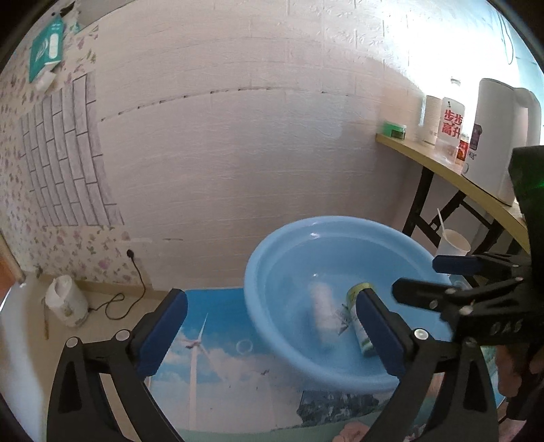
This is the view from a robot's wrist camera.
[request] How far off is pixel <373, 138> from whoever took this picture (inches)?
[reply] 22.0in
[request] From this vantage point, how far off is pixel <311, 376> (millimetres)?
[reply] 124mm
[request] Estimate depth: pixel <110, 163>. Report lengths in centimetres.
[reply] 51.9cm
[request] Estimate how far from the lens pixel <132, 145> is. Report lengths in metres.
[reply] 0.503m
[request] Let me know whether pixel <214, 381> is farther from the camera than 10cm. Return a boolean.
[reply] true
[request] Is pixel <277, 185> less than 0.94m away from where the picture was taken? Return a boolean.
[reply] true
